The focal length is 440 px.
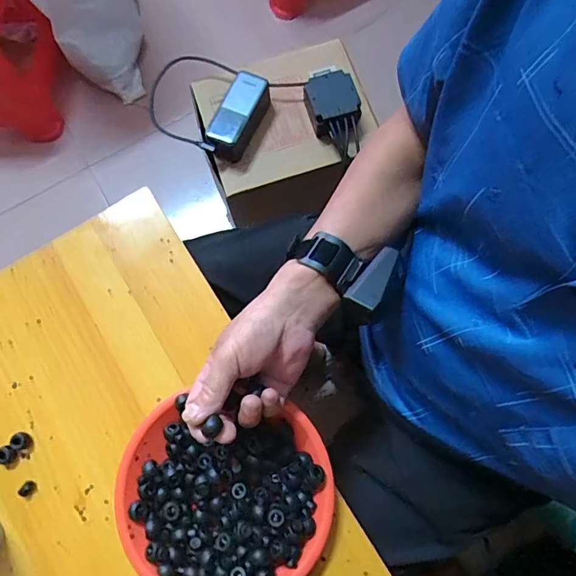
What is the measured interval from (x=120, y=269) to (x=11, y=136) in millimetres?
745

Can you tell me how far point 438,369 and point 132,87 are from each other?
1.000 m

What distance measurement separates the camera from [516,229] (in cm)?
25.8

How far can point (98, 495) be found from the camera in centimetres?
42.9

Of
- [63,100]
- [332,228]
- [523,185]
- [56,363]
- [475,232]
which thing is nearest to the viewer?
[523,185]

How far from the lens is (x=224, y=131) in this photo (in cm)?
65.6

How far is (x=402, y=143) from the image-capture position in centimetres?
40.7

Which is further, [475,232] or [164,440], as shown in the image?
[164,440]

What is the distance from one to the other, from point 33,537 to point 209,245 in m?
0.339

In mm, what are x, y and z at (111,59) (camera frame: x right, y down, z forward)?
(-404, -524, 1010)

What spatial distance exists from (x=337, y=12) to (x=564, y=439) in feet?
3.843

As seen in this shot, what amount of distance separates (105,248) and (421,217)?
13.23 inches

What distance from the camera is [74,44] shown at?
940 millimetres

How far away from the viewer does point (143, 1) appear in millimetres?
1131

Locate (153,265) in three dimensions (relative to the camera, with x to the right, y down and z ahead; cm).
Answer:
(-14.7, -2.4, 48.1)

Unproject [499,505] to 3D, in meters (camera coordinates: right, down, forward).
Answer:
(0.217, 0.224, 0.452)

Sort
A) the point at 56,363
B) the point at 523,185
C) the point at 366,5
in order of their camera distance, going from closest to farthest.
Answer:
the point at 523,185 → the point at 56,363 → the point at 366,5

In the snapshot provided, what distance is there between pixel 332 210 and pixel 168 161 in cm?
75.0

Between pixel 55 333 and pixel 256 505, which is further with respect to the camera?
pixel 55 333

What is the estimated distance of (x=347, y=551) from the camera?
418mm

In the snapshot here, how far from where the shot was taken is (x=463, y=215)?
1.013 ft

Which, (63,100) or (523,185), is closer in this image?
(523,185)

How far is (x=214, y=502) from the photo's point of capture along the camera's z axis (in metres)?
0.412
